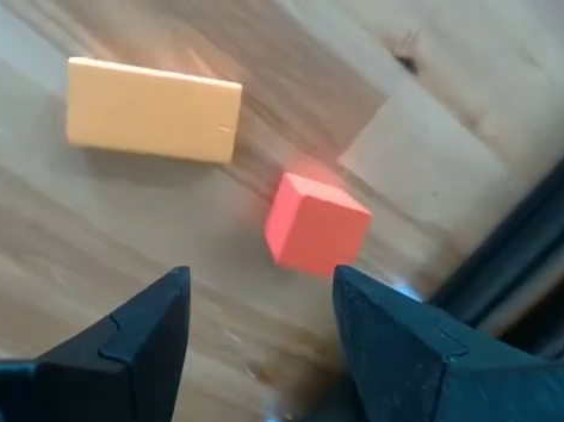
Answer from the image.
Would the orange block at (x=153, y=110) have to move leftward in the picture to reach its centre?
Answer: no
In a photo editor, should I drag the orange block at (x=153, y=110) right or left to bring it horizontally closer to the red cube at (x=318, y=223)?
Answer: right
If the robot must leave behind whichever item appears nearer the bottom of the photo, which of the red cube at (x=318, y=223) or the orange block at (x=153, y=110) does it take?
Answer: the orange block
